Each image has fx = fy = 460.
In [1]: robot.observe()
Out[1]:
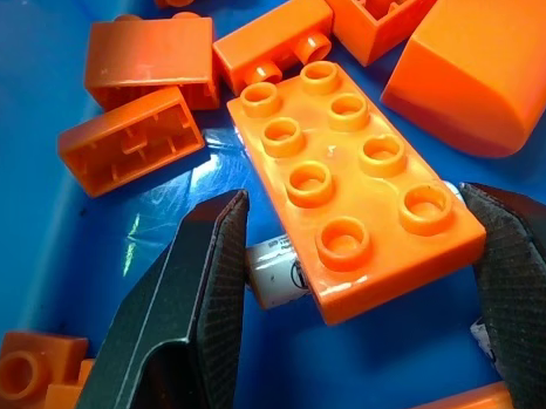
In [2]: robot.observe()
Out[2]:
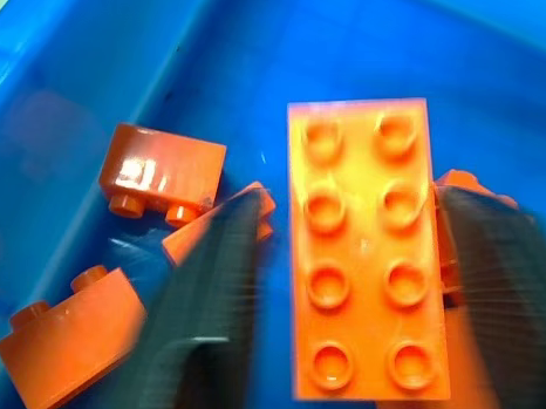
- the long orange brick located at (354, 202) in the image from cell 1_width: 3.1 cm
